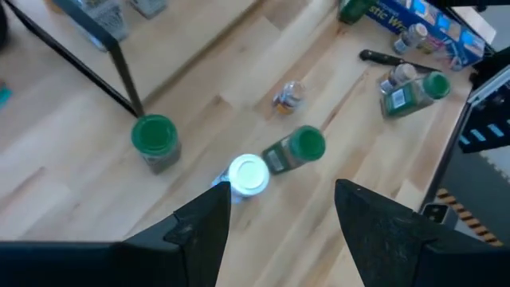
**Question:** Approach-axis distance from fingertips to the green-capped spice jar at pixel (x=300, y=148), please. No need to be exact.
**Answer:** Approx. 19 centimetres.

**Question:** What lateral correction lines the TCP up with the green-capped spice jar at pixel (x=300, y=148)? No need to be exact.
**Answer:** 4 centimetres to the right.

**Question:** How far is it, along the gripper's heading, from the fingertips to the white cap at pixel (x=249, y=171)? No need to be exact.
**Answer:** Approx. 16 centimetres.

